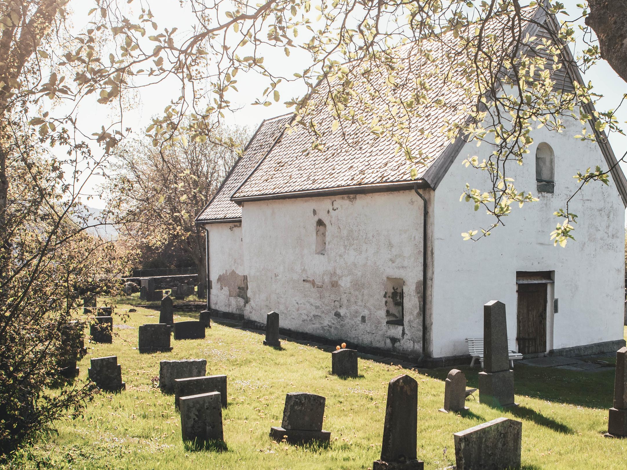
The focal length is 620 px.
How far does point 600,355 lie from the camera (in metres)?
17.6

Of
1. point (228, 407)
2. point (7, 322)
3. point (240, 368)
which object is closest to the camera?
point (7, 322)

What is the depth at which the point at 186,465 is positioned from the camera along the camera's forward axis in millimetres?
6798

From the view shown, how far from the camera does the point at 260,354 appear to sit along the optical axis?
52.6 ft

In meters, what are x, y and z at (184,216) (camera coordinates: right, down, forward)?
(-6.74, -0.98, 34.67)

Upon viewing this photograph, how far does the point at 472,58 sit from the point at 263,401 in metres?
6.50

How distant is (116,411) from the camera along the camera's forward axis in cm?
965

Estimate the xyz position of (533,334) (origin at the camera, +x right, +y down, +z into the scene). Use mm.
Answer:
(6258, 2841, 16779)

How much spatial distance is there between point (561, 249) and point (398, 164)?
543 centimetres

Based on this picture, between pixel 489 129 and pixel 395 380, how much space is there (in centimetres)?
314

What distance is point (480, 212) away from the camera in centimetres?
1569

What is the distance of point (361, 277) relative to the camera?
17.1 meters

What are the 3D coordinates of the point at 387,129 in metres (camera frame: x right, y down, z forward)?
(0.94, -1.31, 7.62)

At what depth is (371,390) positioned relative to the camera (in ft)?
39.4

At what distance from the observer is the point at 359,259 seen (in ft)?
56.4

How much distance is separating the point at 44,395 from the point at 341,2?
194 inches

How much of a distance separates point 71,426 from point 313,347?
10002mm

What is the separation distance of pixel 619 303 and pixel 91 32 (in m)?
17.5

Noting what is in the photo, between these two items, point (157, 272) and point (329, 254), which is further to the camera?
point (157, 272)

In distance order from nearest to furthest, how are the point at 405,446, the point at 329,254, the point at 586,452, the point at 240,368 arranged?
the point at 405,446 < the point at 586,452 < the point at 240,368 < the point at 329,254

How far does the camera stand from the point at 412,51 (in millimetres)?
15903

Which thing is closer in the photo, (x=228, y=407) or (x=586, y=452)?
(x=586, y=452)
